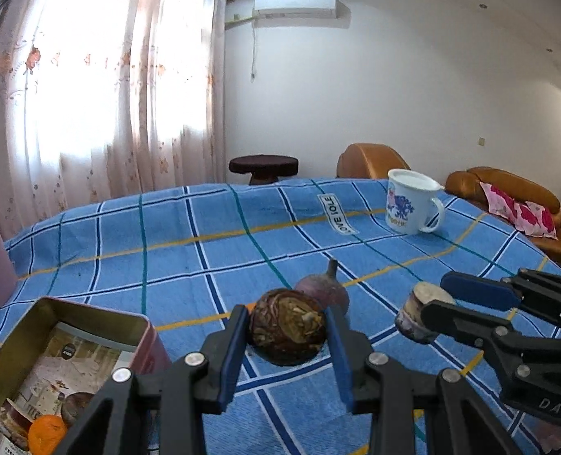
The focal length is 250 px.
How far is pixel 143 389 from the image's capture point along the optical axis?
6.0 centimetres

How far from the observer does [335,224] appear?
1.361 ft

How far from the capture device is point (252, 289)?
25.6 centimetres

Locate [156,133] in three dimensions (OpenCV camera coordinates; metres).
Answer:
(-0.806, -0.632, 1.409)

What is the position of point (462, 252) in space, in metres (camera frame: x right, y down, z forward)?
(0.299, 0.034, 0.330)

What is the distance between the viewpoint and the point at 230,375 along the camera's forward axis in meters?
0.073

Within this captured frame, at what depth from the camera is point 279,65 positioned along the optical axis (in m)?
2.107

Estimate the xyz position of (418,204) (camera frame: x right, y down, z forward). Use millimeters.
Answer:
(228, -43, 367)

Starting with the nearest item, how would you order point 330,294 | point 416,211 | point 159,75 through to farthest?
point 330,294 < point 416,211 < point 159,75

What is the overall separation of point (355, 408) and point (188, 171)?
209.3cm

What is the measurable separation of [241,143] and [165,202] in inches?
88.94

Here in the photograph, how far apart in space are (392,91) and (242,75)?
149.7 cm

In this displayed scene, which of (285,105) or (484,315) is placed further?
(285,105)

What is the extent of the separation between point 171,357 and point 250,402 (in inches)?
3.01

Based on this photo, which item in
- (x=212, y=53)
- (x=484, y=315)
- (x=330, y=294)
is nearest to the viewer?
(x=484, y=315)

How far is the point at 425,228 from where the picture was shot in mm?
387

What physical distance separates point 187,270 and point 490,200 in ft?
8.150

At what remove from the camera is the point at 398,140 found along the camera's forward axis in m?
2.212

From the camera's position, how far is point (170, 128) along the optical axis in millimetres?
1558

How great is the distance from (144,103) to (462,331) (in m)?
1.630

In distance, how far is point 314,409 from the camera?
13.4 cm

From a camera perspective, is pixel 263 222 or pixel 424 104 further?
pixel 424 104

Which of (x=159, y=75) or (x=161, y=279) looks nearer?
(x=161, y=279)
